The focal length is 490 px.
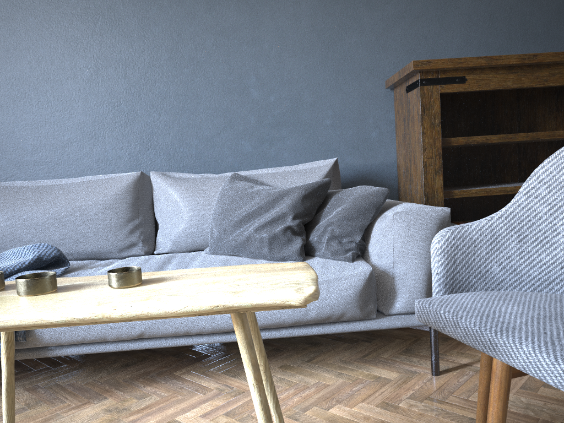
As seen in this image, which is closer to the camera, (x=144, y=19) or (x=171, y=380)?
(x=171, y=380)

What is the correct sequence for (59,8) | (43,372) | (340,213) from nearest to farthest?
(340,213) → (43,372) → (59,8)

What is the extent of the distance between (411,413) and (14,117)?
226cm

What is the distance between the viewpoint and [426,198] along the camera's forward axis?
213 cm

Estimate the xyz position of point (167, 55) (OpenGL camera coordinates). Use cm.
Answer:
(-57, 81, -244)

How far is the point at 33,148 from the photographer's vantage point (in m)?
2.45

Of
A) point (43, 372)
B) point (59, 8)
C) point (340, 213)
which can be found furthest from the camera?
point (59, 8)

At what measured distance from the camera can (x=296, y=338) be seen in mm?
2193

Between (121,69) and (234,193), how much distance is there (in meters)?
0.99

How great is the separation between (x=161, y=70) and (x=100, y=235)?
895 mm

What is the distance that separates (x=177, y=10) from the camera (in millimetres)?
2418

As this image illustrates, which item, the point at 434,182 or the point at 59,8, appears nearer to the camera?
the point at 434,182

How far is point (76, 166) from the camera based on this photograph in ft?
8.09

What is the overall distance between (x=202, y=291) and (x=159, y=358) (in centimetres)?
134

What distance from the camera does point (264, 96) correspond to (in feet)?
8.12

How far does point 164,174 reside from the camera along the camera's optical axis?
2202mm

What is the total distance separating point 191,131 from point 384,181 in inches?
40.2

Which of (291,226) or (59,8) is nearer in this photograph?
(291,226)

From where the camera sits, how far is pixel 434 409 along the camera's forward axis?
1.48m

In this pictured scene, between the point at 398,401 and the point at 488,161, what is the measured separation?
148 centimetres

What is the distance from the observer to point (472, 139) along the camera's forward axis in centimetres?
215

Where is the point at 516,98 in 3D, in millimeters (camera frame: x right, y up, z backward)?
(1193, 613, -2487)

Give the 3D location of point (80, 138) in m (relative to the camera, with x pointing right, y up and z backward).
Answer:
(-1.01, 0.41, -2.45)
